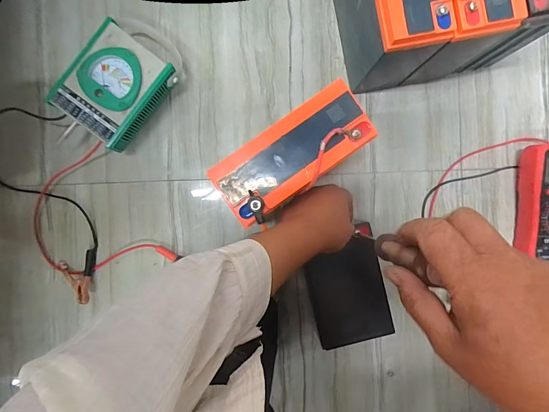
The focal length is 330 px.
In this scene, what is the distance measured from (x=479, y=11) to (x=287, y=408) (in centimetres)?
62.0

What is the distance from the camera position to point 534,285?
181mm

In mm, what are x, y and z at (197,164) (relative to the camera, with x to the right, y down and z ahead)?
(-126, -69, 543)

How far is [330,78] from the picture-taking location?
546 millimetres

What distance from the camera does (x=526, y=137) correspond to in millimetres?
553

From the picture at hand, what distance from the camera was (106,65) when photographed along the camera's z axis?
465 millimetres

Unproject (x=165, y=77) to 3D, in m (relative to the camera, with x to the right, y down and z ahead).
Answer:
(-0.154, -0.181, 0.468)

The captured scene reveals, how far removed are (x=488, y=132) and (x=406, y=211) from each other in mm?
193

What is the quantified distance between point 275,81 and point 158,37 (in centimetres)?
18.9

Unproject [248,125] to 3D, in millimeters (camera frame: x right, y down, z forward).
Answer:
(-43, -131, 541)

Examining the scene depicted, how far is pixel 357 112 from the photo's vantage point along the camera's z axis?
365 millimetres

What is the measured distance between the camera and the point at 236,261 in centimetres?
25.6

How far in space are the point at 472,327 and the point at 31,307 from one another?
2.149 feet

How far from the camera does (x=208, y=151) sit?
1.781ft

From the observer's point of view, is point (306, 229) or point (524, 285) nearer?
point (524, 285)

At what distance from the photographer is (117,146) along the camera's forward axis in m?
0.483

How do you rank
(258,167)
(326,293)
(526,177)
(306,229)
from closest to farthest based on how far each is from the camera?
(306,229) → (258,167) → (326,293) → (526,177)

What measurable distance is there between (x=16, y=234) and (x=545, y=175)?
868mm

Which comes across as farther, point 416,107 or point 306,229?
point 416,107

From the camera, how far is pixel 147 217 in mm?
543

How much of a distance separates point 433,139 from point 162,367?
1.766ft

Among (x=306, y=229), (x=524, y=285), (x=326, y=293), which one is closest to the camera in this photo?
(x=524, y=285)

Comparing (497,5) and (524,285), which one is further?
(497,5)
